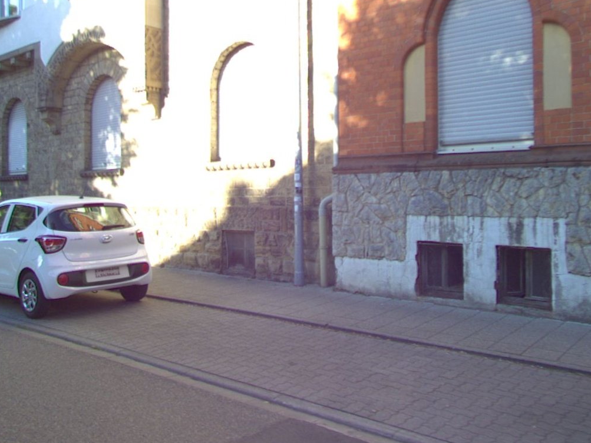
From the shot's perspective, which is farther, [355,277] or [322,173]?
[322,173]

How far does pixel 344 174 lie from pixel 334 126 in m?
0.87

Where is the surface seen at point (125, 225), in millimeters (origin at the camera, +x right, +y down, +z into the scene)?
(-2332, 50, 7965)

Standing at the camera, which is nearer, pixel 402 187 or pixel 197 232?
pixel 402 187

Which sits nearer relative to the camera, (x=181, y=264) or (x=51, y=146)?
(x=181, y=264)

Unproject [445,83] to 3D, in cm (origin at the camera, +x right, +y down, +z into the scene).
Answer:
(193, -173, 763)

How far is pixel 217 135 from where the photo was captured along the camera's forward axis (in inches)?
416

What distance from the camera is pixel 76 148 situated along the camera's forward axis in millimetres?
13212

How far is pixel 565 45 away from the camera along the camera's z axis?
662 cm

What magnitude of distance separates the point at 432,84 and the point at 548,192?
1.95 metres

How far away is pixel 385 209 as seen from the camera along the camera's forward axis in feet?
26.1

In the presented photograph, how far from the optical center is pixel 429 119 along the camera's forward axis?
7655 mm

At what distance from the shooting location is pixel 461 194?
24.0ft

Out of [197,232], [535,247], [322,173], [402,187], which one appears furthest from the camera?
[197,232]

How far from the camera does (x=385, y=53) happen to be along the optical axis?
26.0 ft

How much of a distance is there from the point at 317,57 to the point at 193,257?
4199mm

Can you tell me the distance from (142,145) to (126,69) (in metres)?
1.68

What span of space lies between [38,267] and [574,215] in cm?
617

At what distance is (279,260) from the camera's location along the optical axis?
9516mm

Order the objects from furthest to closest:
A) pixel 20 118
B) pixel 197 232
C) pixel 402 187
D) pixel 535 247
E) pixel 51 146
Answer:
1. pixel 20 118
2. pixel 51 146
3. pixel 197 232
4. pixel 402 187
5. pixel 535 247

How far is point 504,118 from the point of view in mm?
7229

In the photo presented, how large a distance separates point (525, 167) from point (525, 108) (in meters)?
0.77

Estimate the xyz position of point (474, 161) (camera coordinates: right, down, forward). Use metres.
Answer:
(2.15, -0.71, 7.22)
